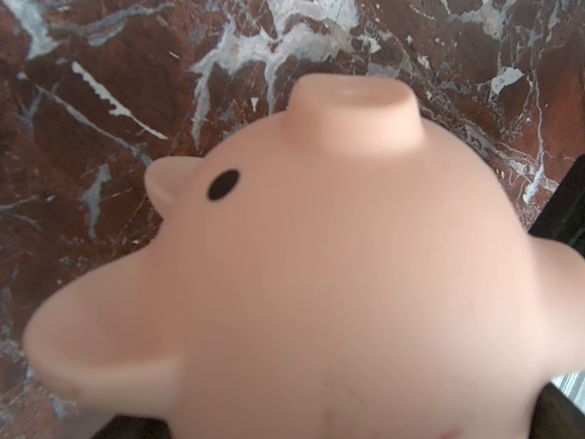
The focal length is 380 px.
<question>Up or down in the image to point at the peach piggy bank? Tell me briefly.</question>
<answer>Up, in the image.</answer>
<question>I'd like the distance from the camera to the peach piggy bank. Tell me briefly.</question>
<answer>Its depth is about 0.062 m.</answer>
